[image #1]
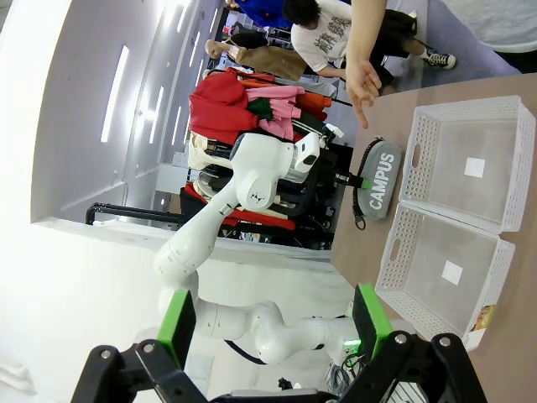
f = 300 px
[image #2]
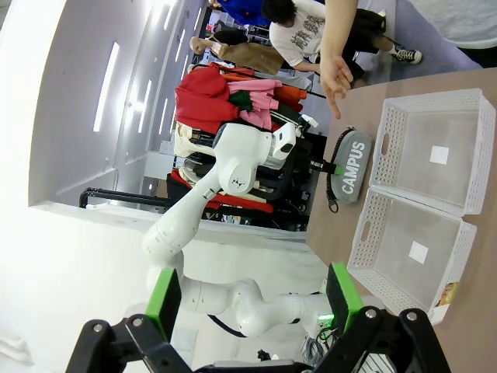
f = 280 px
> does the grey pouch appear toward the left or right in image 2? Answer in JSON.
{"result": "right"}
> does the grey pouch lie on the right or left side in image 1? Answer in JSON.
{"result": "right"}
